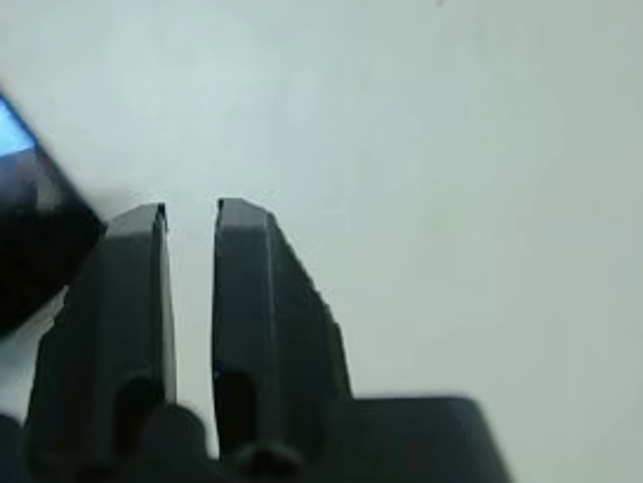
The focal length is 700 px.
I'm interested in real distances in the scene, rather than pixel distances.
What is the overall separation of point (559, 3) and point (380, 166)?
0.247 ft

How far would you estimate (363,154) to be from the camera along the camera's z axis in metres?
0.17

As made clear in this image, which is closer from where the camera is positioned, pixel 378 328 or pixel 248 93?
pixel 248 93

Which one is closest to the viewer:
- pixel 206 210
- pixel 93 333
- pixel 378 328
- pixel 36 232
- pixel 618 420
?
pixel 93 333

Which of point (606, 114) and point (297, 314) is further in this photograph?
point (606, 114)

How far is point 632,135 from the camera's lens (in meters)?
0.24

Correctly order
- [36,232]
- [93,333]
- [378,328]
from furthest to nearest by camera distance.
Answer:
[378,328] > [36,232] > [93,333]

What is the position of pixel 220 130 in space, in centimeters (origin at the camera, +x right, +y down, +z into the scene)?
(-2.0, -2.2, 13.8)

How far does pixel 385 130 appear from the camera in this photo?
16.8 cm

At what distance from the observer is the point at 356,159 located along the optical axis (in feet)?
0.54

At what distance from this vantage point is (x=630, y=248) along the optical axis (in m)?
0.25

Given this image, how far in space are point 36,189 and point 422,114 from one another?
101 millimetres

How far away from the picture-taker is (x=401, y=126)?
17.1 cm

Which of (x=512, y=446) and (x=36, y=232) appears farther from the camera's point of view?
(x=512, y=446)

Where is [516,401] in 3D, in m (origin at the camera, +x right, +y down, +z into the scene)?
(0.057, 0.047, 0.220)

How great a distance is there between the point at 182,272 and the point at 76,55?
0.05 metres

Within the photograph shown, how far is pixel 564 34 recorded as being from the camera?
206 mm

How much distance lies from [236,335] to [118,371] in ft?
0.05

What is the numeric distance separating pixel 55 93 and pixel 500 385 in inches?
6.05

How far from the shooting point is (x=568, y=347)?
0.23m

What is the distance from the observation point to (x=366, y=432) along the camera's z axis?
0.06 m

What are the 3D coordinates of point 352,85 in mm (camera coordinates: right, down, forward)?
(6, -34, 159)
